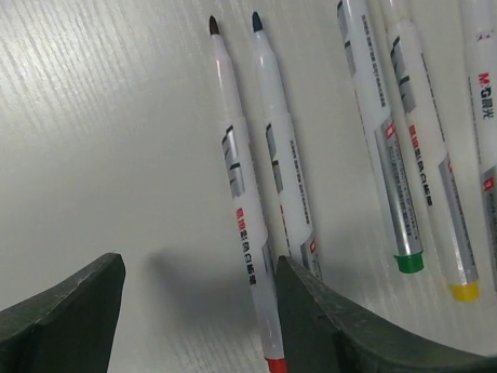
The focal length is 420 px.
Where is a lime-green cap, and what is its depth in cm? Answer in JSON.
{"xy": [410, 264], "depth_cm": 15.3}
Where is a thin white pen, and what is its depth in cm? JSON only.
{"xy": [285, 159], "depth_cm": 14.9}
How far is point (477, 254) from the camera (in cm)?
15.5
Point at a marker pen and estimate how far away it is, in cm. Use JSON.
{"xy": [439, 188], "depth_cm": 14.7}
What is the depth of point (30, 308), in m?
0.093
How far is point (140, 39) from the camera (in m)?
0.152
